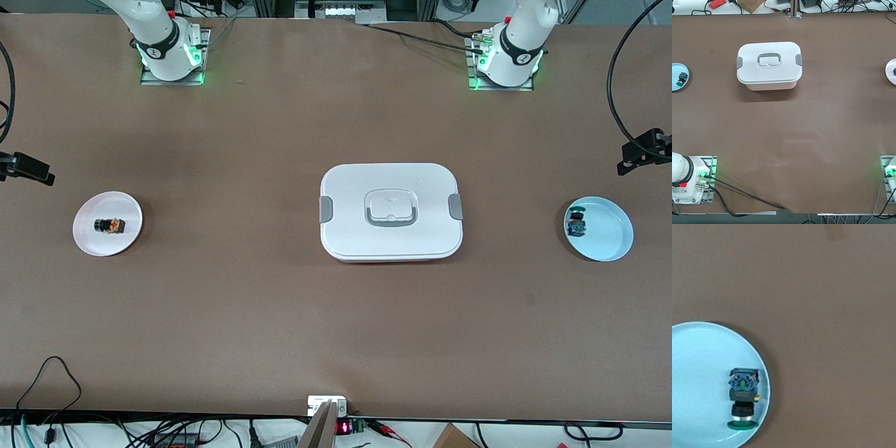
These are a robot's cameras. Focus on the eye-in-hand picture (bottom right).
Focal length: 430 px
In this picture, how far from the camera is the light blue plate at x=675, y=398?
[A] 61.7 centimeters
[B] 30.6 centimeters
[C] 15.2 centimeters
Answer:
[A] 61.7 centimeters
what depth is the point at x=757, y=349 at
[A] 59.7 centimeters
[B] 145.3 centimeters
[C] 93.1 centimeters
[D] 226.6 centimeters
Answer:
[A] 59.7 centimeters
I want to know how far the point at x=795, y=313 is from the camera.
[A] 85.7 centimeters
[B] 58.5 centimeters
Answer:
[B] 58.5 centimeters
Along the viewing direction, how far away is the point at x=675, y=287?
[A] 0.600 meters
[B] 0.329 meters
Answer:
[A] 0.600 meters
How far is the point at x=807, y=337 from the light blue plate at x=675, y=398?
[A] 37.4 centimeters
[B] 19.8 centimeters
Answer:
[B] 19.8 centimeters
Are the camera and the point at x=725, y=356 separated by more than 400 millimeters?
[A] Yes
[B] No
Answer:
[A] Yes
